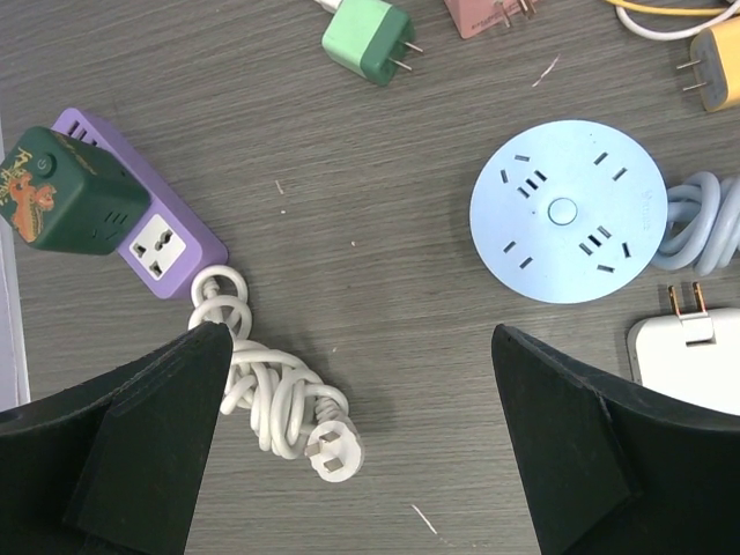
How far are the fingers' ends from the yellow plug? Roughly is fine.
24 centimetres
Quick check: fingertips to the dark green adapter located at (71, 199), along the approach axis, how far? Roughly is fine.
12 centimetres
fingers to the purple power strip how far
Roughly is fine.
19 centimetres
The dark green adapter located at (71, 199) - right of the hand or not?
nope
